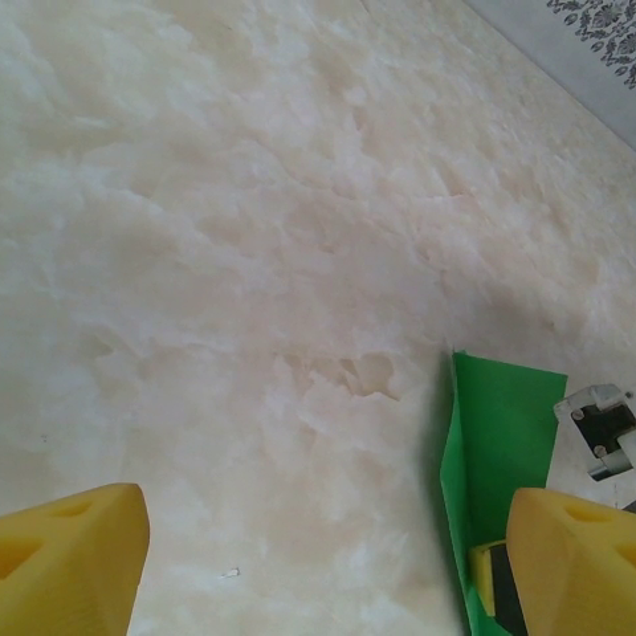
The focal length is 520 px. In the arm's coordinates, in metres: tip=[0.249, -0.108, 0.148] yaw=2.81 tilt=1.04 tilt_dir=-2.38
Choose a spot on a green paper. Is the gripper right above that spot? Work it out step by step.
Green paper: pixel (501, 436)
Spot straight below the gripper: (99, 531)
Gap right in the image ≈ 0.205 m
Gap up in the image ≈ 0.056 m
Image right, in the arm's axes = (cos(yaw), sin(yaw)) = (cos(2.81), sin(2.81)) = (-0.946, 0.326)
Image up, in the arm's axes = (-sin(yaw), cos(yaw)) = (-0.326, -0.946)
Move = gap right × image right + gap up × image up = 0.205 × (-0.946, 0.326) + 0.056 × (-0.326, -0.946) = (-0.212, 0.014) m
New position = tip + move = (0.249, -0.108) + (-0.212, 0.014) = (0.037, -0.094) m
Length of the move = √((-0.212)² + 0.014²) = 0.212 m
Lined up (within 0.02 m)? 0.212 ≥ 0.02, so no
